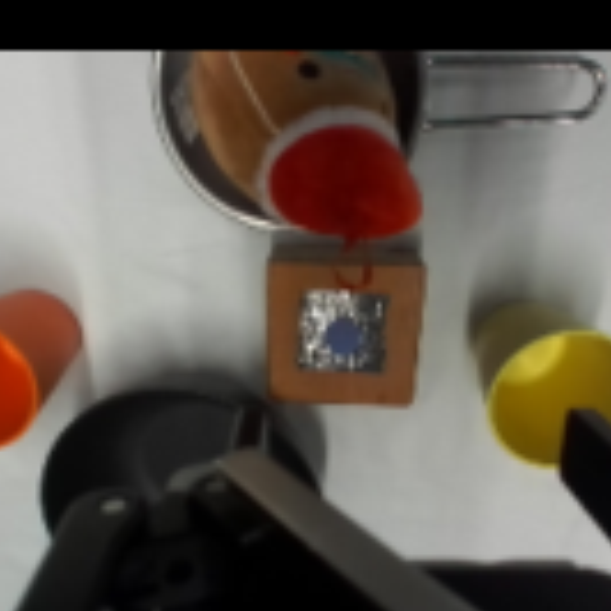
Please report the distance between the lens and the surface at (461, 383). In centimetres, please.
36.4 centimeters
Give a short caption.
A robot gripper hovers over a white surface with cups, pans, a block and a plush toy.
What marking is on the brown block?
A shiny silver square with a blue dot
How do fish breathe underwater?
Most fish use gills to take oxygen from the water.
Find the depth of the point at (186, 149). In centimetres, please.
29.2 centimeters
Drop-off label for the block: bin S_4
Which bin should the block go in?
The block should go in bin S_4.
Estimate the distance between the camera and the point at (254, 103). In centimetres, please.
23.6 centimeters
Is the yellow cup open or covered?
The yellow cup is open.
